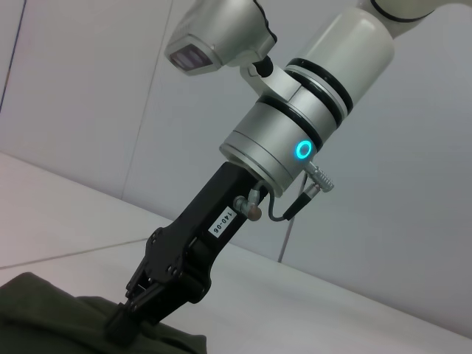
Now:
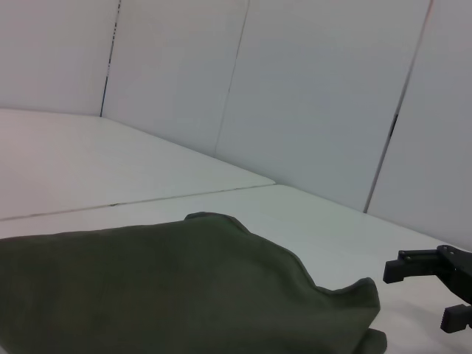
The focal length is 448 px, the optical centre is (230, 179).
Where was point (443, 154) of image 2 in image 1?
[354, 204]
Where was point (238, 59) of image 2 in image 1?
[150, 96]
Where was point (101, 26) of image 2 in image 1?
out of view
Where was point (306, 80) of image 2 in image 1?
[221, 123]
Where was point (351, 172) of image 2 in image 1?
[266, 219]
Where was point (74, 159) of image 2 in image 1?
out of view
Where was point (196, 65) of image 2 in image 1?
[104, 99]
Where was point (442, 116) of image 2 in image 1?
[353, 166]
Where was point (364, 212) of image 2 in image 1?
[279, 261]
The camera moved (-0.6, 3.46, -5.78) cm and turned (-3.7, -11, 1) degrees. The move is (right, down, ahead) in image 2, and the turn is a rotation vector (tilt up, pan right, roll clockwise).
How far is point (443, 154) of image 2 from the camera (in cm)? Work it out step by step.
In image 1: (354, 204)
Lens distortion: small
Corrected for the turn = (354, 204) rotated by (3.7, 11, -1) degrees = (453, 173)
Disparity in y = 173 - 154 = 19 px
Pixels from centre = 173 - 179 = -6 px
Depth = (focal length × move down - pixels from centre × move ahead) / disparity = (448 × 3.46 - (-6) × (-5.78)) / 19 = (1550.08 - 34.68) / 19 = 1515.4 / 19 = 79.8 cm
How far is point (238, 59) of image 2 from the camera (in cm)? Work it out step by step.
In image 1: (150, 96)
Lens distortion: small
Corrected for the turn = (150, 96) rotated by (3.7, 11, -1) degrees = (235, 68)
Disparity in y = 68 - 59 = 9 px, too small to triangulate
Depth ≈ 101.2 cm
